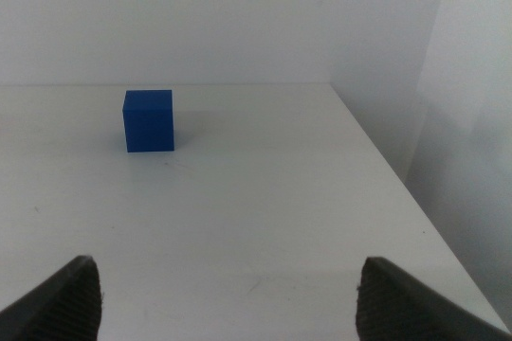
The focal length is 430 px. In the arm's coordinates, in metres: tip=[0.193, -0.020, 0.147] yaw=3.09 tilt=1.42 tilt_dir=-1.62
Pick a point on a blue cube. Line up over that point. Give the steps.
Blue cube: at (148, 103)
Where the gripper would land: below the picture
Offset right in the picture ≈ -0.070 m
Offset up in the picture ≈ 0.342 m
Picture right, in the arm's axes = (cos(yaw), sin(yaw)) = (cos(3.09), sin(3.09)) = (-0.999, 0.052)
Picture up, in the arm's axes = (-sin(yaw), cos(yaw)) = (-0.052, -0.999)
Move = offset right * picture right + offset up * picture up = -0.070 * (-0.999, 0.052) + 0.342 * (-0.052, -0.999) = (0.052, -0.345) m
New position = tip + move = (0.193, -0.020) + (0.052, -0.345) = (0.245, -0.365) m
Distance to move = sqrt(0.052^2 + (-0.345)^2) = 0.349 m
Lined up to begin with (within 0.02 m)? 0.349 >= 0.02, so no
